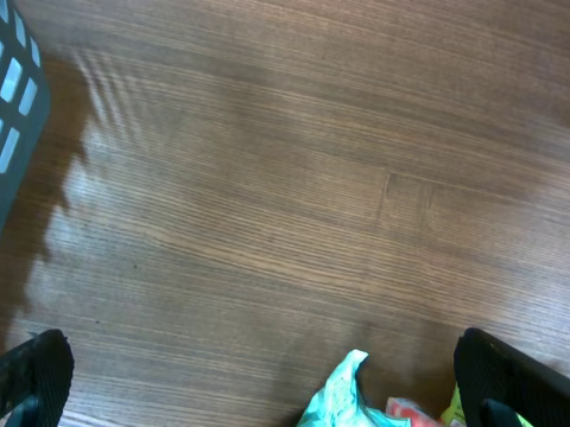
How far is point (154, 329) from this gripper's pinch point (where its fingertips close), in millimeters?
195

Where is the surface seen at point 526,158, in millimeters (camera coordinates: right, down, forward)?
(199, -45, 325)

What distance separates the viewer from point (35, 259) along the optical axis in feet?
0.839

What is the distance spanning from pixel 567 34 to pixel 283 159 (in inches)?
10.87

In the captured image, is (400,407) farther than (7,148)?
Yes

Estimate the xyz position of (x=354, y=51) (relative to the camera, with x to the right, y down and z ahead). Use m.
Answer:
(0.055, -0.129, 0.310)

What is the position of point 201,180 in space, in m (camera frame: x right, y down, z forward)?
(-0.062, -0.024, 0.280)

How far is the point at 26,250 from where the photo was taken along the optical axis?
25.5 centimetres

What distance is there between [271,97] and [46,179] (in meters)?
0.173

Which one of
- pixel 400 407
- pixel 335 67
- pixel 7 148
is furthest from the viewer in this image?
pixel 335 67

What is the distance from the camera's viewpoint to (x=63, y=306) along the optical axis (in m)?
0.256

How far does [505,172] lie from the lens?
0.321 metres

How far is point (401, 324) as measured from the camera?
294 mm

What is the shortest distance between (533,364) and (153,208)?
0.245 meters

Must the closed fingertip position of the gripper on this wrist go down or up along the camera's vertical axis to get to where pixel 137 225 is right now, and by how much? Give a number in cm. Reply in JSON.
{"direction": "up", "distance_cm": 2.5}

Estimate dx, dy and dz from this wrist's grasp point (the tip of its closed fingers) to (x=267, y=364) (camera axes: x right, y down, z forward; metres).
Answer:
(-0.007, 0.074, 0.179)

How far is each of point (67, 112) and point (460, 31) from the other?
1.045 feet

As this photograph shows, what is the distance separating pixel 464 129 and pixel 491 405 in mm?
278

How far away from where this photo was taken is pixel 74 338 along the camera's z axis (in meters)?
0.255

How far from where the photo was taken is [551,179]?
0.327 m

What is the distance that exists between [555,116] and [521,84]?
0.129ft

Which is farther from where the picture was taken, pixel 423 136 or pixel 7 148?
pixel 423 136

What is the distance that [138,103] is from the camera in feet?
0.912

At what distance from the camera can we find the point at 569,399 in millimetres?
63

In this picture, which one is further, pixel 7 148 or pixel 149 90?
pixel 149 90

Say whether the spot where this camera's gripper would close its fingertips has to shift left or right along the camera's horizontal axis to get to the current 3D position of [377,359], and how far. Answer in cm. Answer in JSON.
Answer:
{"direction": "right", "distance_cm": 7.3}

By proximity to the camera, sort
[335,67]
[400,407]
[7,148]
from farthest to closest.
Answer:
1. [335,67]
2. [400,407]
3. [7,148]
